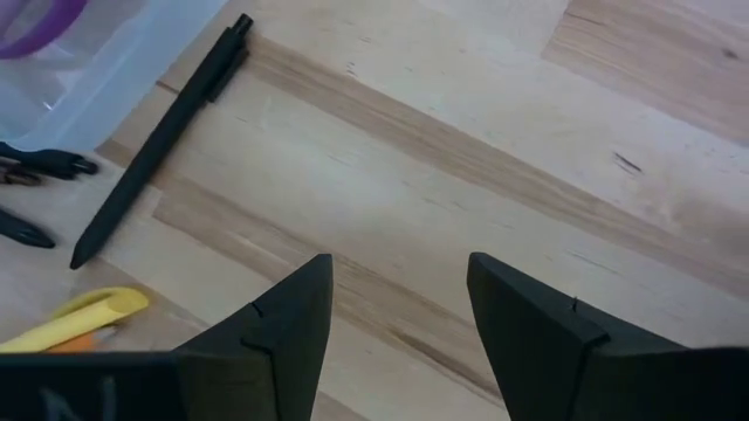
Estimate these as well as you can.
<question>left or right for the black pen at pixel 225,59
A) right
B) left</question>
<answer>B) left</answer>
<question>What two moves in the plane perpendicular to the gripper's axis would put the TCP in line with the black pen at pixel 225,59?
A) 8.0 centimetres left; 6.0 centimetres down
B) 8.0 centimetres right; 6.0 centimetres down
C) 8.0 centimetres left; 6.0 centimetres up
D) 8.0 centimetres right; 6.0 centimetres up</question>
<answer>C) 8.0 centimetres left; 6.0 centimetres up</answer>
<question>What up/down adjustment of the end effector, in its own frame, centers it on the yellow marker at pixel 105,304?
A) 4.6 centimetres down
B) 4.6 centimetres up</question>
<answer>A) 4.6 centimetres down</answer>
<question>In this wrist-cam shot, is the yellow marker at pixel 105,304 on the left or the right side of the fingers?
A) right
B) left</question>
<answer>B) left</answer>
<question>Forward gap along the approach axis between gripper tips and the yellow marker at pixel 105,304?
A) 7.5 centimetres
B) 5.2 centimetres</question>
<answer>B) 5.2 centimetres</answer>
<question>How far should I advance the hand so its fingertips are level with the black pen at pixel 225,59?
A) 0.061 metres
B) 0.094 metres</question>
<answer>B) 0.094 metres</answer>
